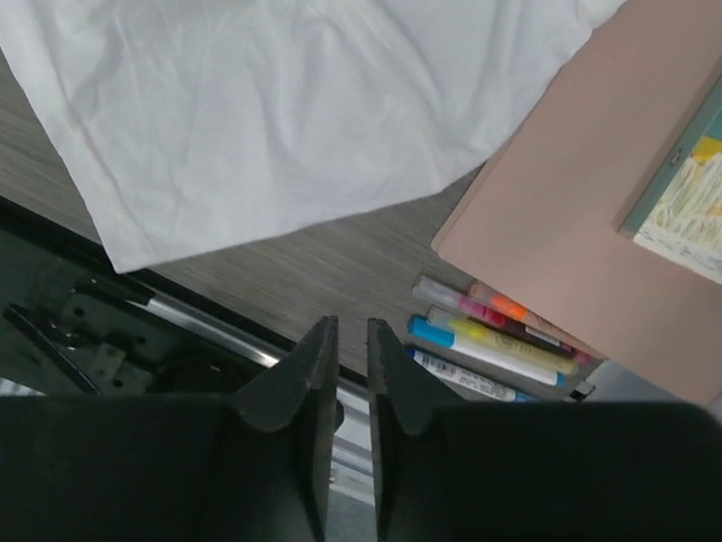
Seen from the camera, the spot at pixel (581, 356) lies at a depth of 335 millimetres.
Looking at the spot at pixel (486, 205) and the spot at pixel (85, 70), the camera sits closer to the spot at pixel (85, 70).
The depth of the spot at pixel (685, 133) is 266 millimetres.
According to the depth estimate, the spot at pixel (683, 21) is 247 millimetres from the camera.
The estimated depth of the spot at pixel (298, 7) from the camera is 232 millimetres.
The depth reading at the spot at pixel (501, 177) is 280 millimetres.
